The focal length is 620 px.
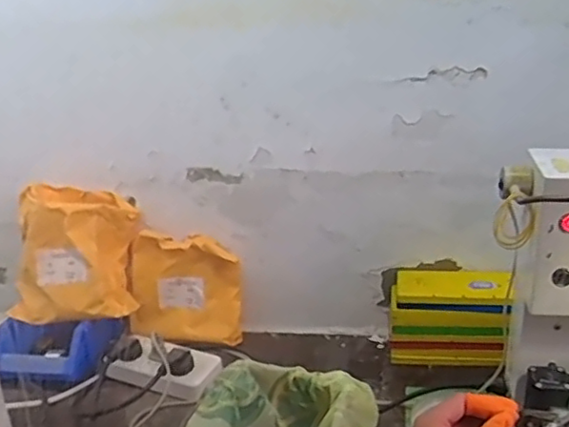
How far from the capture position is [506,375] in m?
0.738

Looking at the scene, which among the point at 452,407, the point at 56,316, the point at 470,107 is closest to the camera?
the point at 452,407

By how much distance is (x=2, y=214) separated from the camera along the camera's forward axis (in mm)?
1009

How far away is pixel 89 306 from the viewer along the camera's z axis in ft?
2.935

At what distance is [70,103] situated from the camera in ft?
2.986

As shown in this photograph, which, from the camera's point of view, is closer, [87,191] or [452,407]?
[452,407]

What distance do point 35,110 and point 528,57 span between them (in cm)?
68.1

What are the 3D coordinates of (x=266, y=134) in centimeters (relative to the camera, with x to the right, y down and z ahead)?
(-2.4, -11.0, 88.3)

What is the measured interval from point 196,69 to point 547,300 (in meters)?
0.540

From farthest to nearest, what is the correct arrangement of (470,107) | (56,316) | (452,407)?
(56,316) > (470,107) > (452,407)

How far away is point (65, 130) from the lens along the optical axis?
92.9 cm

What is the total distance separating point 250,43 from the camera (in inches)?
33.22

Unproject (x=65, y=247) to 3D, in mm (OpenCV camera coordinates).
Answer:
(-305, 48, 904)

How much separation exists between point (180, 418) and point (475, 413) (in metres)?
0.408

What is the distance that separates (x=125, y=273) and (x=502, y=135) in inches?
22.73

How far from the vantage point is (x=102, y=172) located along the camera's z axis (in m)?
0.943

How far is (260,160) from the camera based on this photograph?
2.943ft

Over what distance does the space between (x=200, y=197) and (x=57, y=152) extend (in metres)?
0.216

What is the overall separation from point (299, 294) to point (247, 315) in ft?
0.303

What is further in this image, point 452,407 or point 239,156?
point 239,156

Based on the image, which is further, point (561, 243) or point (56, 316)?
point (56, 316)

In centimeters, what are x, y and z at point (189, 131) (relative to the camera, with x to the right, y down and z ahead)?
(-13.3, -11.6, 90.1)

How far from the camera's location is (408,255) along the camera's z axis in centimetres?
91.1
